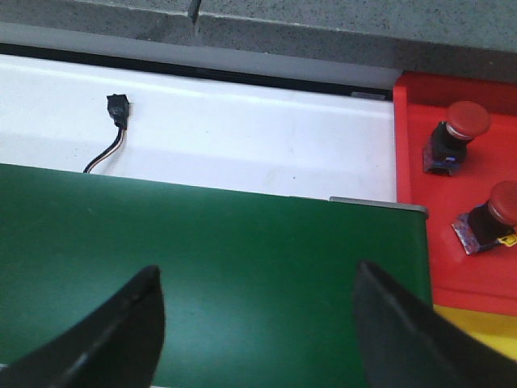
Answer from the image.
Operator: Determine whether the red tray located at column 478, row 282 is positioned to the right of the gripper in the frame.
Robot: yes
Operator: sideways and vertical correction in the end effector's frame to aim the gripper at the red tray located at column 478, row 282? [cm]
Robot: 19.2 cm to the right and 13.4 cm down
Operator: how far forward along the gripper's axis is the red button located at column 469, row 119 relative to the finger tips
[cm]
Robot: about 25.3 cm
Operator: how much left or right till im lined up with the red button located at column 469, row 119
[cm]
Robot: 18.3 cm to the right
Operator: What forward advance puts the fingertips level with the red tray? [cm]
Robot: about 20.5 cm
